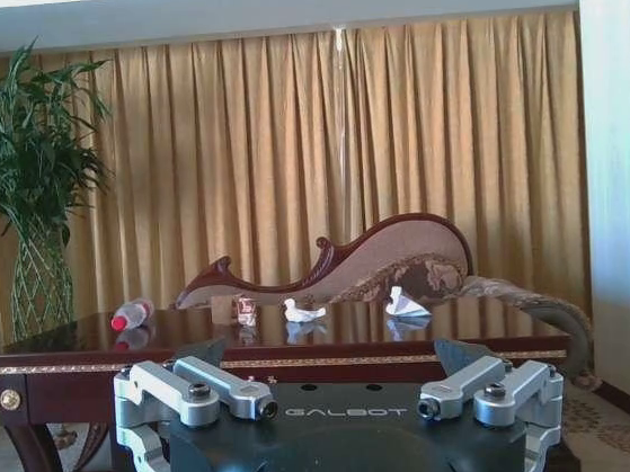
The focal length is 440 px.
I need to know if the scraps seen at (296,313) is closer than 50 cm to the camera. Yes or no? No
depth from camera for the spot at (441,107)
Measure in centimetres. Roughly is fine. Depth: 299 cm.
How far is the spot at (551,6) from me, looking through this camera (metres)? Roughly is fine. That's 2.71 m.
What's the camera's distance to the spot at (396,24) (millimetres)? 2974 mm or so.
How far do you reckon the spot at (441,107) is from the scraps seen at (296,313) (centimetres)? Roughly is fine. roughly 237 cm
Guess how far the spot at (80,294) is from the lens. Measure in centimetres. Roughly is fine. I'd say 309 cm.
